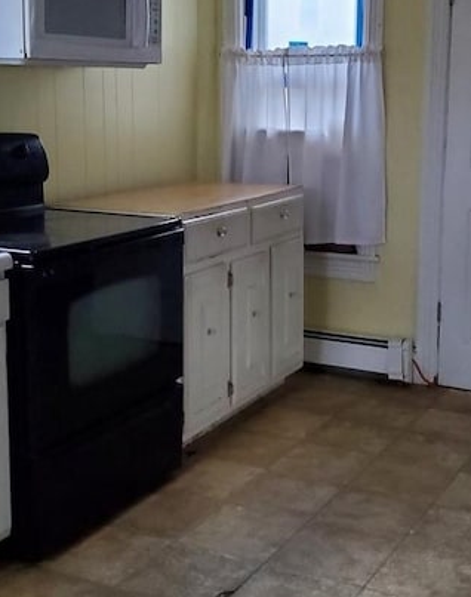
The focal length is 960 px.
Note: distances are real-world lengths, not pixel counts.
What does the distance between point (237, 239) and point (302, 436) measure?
30.4 inches

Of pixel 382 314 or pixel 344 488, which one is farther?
pixel 382 314

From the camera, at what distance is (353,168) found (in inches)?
157

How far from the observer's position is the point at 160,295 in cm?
302

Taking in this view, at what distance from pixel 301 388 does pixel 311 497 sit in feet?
3.48

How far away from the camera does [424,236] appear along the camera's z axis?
3.98 meters

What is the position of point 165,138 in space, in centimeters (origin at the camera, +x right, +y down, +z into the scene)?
(-30, -69, 408)

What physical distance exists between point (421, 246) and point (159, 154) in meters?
1.18

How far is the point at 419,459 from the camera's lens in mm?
3349

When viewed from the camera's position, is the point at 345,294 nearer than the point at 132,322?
No

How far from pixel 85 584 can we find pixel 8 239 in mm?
935

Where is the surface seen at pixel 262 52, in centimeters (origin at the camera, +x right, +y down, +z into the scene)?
(12, -106, 407)

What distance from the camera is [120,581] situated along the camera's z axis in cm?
258

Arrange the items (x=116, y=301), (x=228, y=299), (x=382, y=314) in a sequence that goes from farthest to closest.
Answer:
(x=382, y=314) > (x=228, y=299) > (x=116, y=301)

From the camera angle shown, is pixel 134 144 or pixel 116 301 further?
pixel 134 144

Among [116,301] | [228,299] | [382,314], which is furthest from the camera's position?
[382,314]

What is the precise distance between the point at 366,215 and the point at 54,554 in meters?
1.98

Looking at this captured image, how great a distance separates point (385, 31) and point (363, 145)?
18.9 inches

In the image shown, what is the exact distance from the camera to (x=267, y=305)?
147 inches

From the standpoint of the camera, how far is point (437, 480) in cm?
319

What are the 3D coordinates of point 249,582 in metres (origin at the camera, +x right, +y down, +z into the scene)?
(0.04, 0.74, 2.58)

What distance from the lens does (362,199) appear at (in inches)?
158

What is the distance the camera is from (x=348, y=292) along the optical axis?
13.8ft
